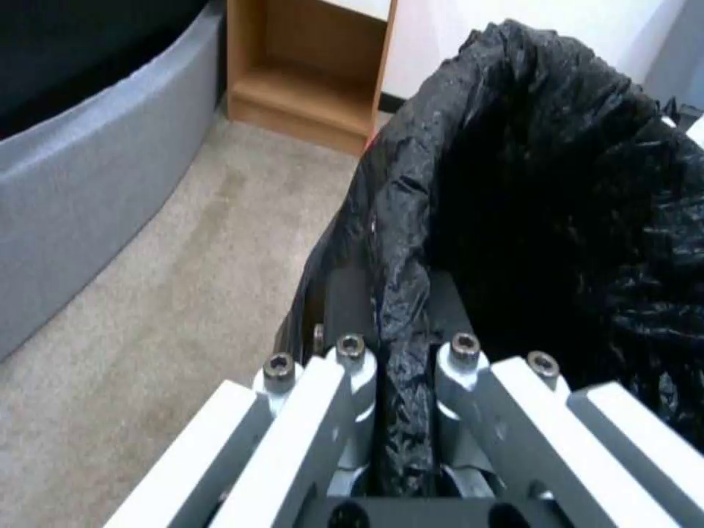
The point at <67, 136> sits 473 mm from the camera.
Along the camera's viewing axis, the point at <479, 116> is 149 mm out.
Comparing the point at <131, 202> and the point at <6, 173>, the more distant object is the point at <131, 202>.
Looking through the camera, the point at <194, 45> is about 778 mm away.
